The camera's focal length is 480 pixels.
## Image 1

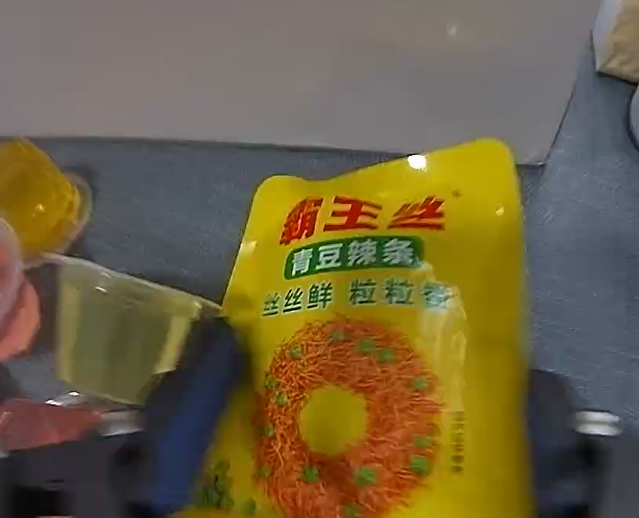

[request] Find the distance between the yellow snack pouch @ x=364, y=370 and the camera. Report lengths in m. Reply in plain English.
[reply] The yellow snack pouch @ x=364, y=370 has a depth from the camera of 0.098 meters.
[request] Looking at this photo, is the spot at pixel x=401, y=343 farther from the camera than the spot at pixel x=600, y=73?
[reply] No
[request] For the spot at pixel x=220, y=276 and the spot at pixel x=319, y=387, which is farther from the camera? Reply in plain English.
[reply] Of the spot at pixel x=220, y=276 and the spot at pixel x=319, y=387, the more distant from the viewpoint is the spot at pixel x=220, y=276.
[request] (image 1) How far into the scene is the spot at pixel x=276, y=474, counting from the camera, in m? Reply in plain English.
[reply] The estimated depth of the spot at pixel x=276, y=474 from the camera is 0.093 meters.
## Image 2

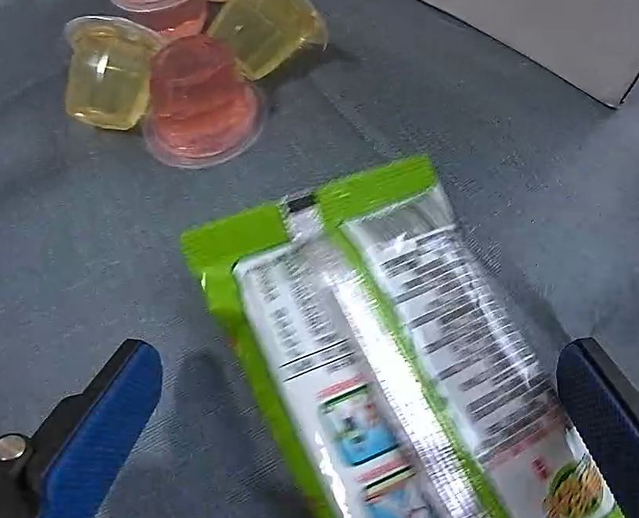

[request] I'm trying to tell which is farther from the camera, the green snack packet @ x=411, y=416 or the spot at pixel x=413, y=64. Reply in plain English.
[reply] From the camera's viewpoint, the farther of the green snack packet @ x=411, y=416 and the spot at pixel x=413, y=64 is the spot at pixel x=413, y=64.
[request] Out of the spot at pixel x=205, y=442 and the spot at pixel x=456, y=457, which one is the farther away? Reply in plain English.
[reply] Comparing the spot at pixel x=205, y=442 with the spot at pixel x=456, y=457, the object at greater depth is the spot at pixel x=205, y=442.
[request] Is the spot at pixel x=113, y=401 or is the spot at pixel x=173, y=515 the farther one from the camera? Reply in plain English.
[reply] Between the spot at pixel x=113, y=401 and the spot at pixel x=173, y=515, the greater distance from the camera belongs to the spot at pixel x=173, y=515.
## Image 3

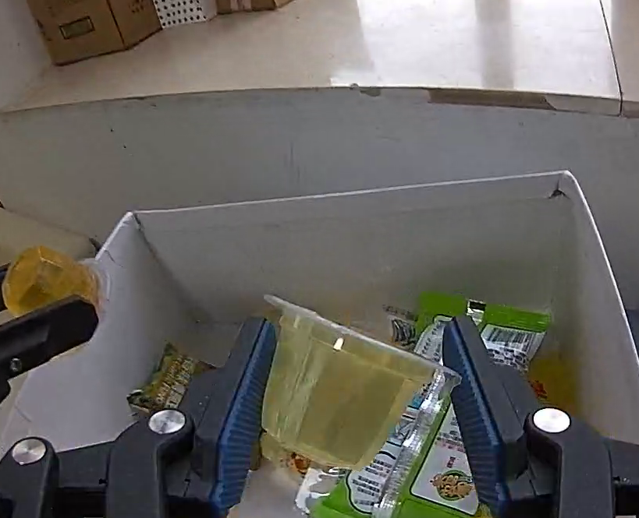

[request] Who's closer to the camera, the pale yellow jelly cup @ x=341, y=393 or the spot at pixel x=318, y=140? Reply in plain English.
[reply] Of the pale yellow jelly cup @ x=341, y=393 and the spot at pixel x=318, y=140, the shallower in depth is the pale yellow jelly cup @ x=341, y=393.
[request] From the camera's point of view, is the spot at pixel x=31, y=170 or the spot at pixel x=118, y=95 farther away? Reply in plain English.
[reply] Checking the spot at pixel x=118, y=95 against the spot at pixel x=31, y=170, the farther from the camera turns out to be the spot at pixel x=31, y=170.
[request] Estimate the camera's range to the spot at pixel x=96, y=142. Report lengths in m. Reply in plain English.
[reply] The depth at the spot at pixel x=96, y=142 is 0.572 meters.
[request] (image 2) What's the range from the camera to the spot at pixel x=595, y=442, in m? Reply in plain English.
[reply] Seen from the camera, the spot at pixel x=595, y=442 lies at a depth of 0.087 meters.
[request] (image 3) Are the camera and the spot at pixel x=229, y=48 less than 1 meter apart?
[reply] Yes
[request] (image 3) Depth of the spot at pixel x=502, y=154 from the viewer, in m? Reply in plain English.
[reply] The camera is separated from the spot at pixel x=502, y=154 by 0.334 meters.
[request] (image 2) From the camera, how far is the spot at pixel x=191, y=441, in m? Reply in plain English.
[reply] Relative to the camera, the spot at pixel x=191, y=441 sits at a depth of 0.123 meters.
